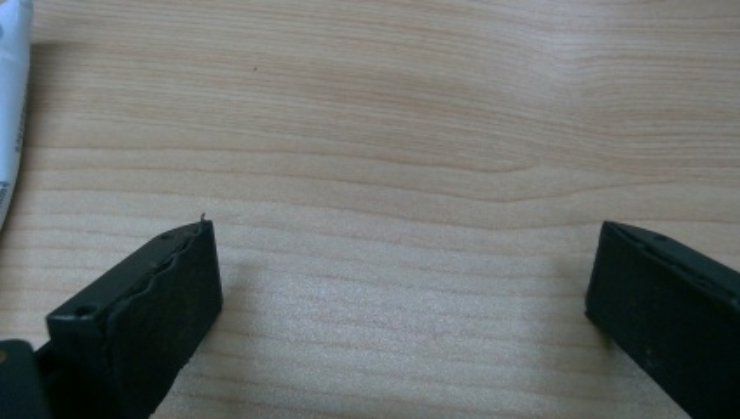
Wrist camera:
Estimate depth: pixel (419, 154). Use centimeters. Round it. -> 12 cm
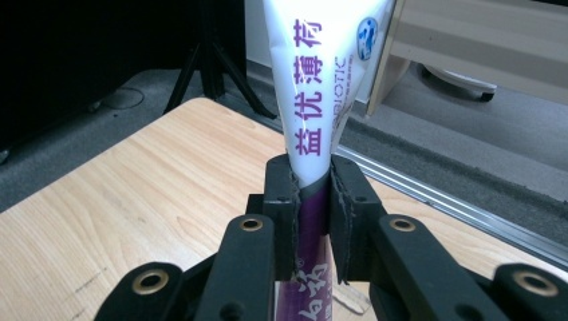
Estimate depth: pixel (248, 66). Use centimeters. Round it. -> 162 cm
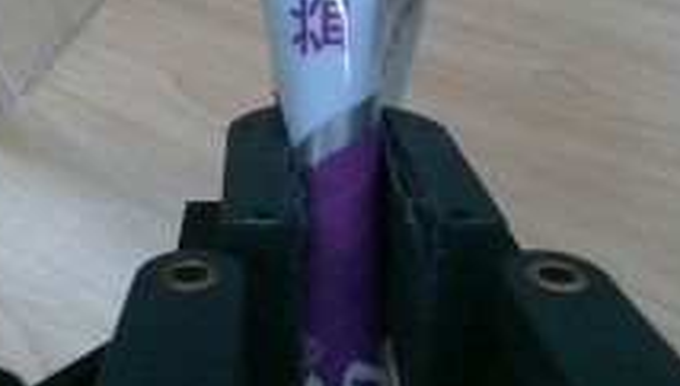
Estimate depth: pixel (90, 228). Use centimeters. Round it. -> 22 cm
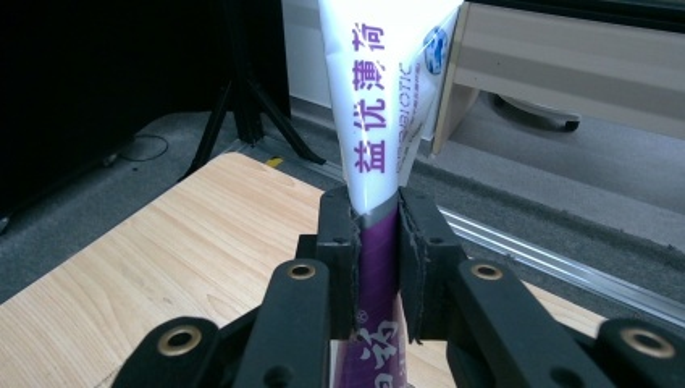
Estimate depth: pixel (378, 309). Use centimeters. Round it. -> 9 cm
